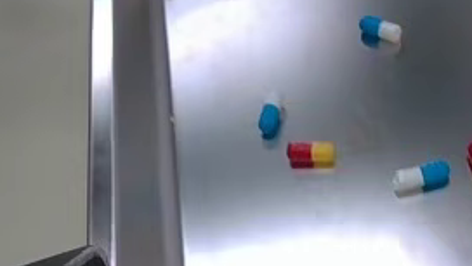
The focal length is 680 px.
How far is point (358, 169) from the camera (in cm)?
26.5
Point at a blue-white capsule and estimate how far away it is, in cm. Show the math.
Location: (429, 176)
Edges: (392, 185), (447, 172)
Apparent size = √((447 − 392)² + (185 − 172)²) = 57 px
Physical size ≈ 2.1 cm
Distance from the camera = focal length × physical size / apparent size = 680 × 2.1 / 57 = 25.1 cm
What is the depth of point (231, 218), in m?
0.261
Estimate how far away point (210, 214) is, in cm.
26.3
